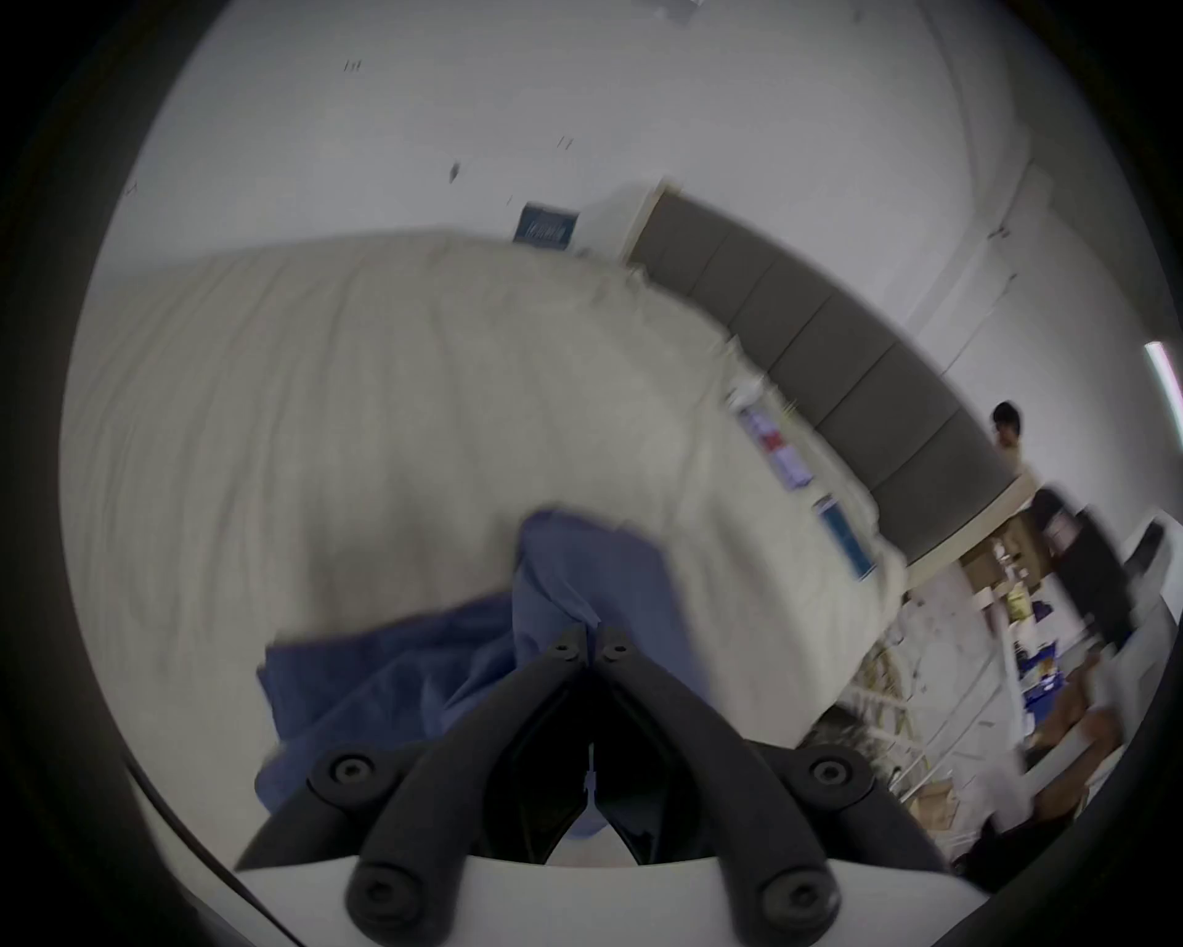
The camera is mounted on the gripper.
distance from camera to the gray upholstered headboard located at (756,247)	0.624 m
